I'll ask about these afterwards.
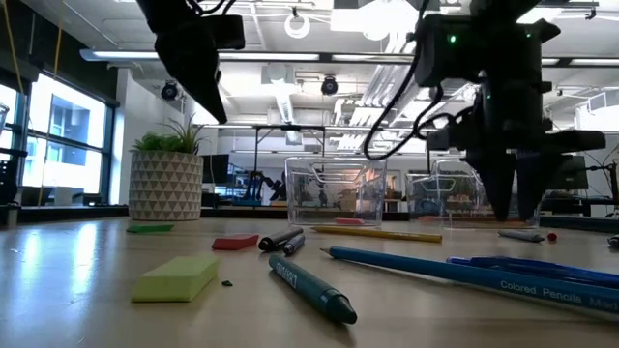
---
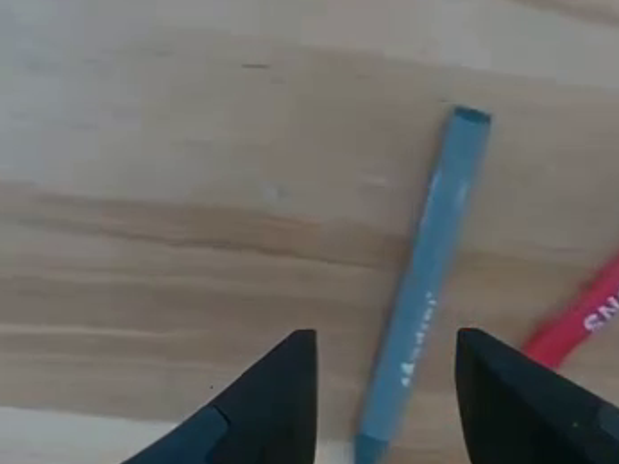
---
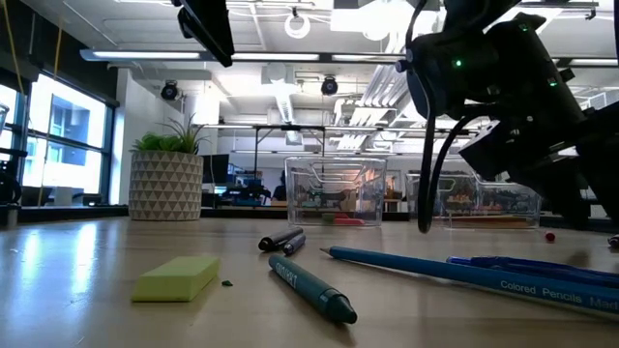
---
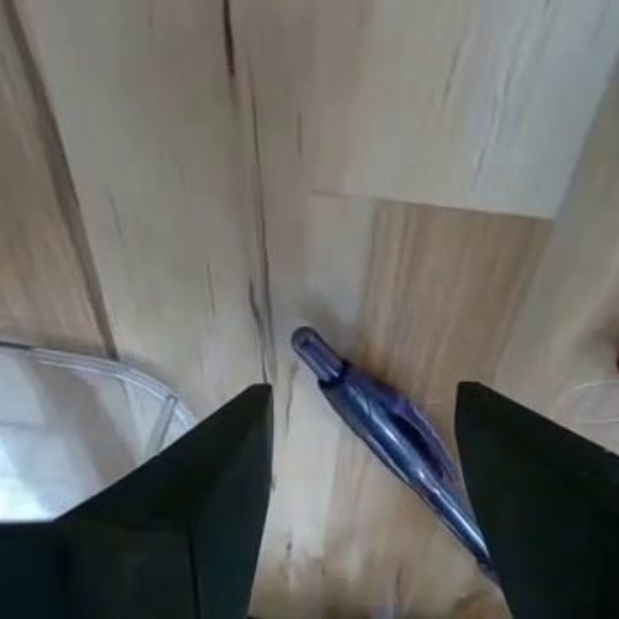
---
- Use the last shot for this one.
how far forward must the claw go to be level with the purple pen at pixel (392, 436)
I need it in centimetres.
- approx. 1.6 cm
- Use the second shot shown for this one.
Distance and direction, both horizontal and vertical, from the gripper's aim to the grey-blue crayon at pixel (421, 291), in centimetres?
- 0.8 cm to the right, 0.2 cm up
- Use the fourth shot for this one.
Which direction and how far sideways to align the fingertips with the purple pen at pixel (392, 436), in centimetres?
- 0.7 cm to the right
